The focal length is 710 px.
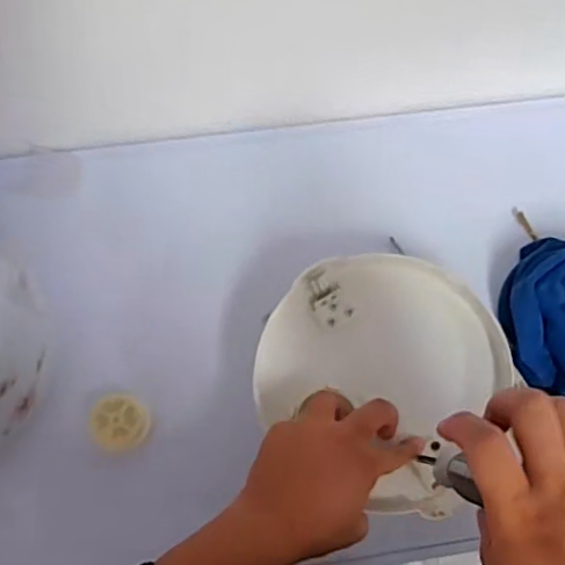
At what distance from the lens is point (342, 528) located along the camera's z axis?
472 mm

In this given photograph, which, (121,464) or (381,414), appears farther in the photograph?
(121,464)

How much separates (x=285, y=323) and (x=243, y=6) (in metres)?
0.31

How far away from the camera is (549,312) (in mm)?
579

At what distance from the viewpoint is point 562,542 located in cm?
29.5

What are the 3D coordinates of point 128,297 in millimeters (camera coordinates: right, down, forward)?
(-136, 17, 675)

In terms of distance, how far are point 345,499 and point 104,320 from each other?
298mm

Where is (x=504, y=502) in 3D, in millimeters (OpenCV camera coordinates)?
(103, 102, 311)

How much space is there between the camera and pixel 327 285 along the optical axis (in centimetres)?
58.4

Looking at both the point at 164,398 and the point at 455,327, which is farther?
the point at 164,398

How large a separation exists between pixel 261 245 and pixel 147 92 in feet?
0.57

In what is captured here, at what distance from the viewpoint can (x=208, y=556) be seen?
43.5cm

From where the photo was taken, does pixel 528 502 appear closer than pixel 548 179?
Yes

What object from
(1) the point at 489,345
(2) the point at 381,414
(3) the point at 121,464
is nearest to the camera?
(2) the point at 381,414

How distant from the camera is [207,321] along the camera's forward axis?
664 mm

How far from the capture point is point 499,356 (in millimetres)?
569

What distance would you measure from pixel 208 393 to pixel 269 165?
217mm

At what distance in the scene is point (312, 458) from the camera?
473 millimetres

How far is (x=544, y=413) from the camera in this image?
1.074ft

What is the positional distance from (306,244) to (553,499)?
0.41 metres

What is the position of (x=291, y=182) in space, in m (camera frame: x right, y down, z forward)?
(0.011, -0.089, 0.682)

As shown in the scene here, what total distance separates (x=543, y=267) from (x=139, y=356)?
0.36 m

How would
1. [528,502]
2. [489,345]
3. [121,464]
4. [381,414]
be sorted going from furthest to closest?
[121,464] → [489,345] → [381,414] → [528,502]
